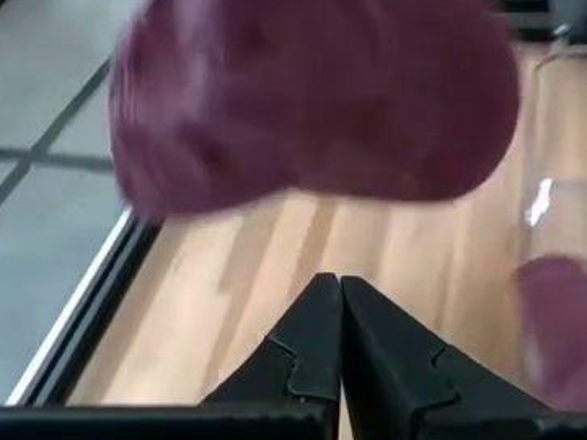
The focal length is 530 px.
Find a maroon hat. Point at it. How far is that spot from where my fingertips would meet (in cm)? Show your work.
Where the fingertips would meet: at (349, 305), depth ~ 11.0 cm
Maroon hat: at (317, 74), depth ~ 23.7 cm
Forward = object depth - fingertip depth = 23.7 - 11.0 = 12.7 cm
Right of the fingertips ~ -0.3 cm
Down from the fingertips ~ -8.1 cm
Total distance = sqrt(forward**2 + right**2 + down**2) = sqrt(12.7**2 + (-0.3)**2 + (-8.1)**2) = 15.1 cm
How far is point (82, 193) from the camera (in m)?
1.892
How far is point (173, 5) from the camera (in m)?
0.246
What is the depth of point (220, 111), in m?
0.241
